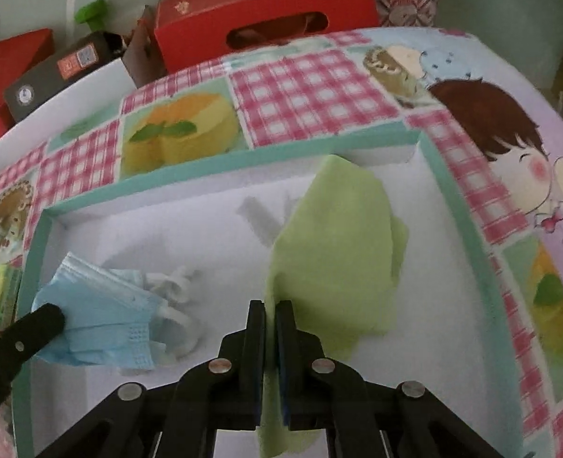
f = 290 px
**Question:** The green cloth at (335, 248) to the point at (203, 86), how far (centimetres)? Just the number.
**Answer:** 21.5

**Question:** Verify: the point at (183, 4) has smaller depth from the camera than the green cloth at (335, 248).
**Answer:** Nope.

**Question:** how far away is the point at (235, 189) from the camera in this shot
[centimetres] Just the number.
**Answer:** 19.0

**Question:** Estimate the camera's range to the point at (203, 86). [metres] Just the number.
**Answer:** 0.258

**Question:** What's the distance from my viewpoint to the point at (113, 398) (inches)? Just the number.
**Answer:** 2.3

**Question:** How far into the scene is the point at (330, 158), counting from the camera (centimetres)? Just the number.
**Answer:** 17.6

